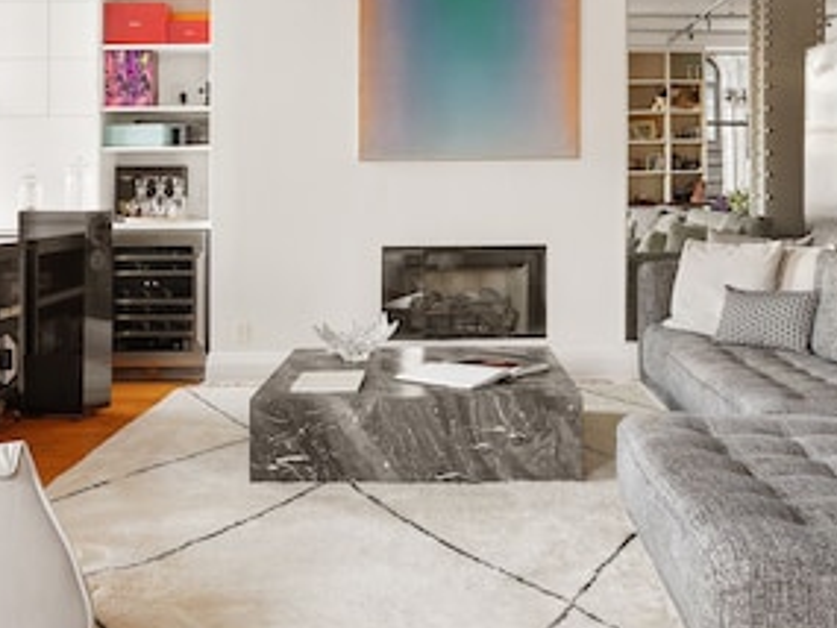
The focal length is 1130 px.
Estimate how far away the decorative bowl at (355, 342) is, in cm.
456.2
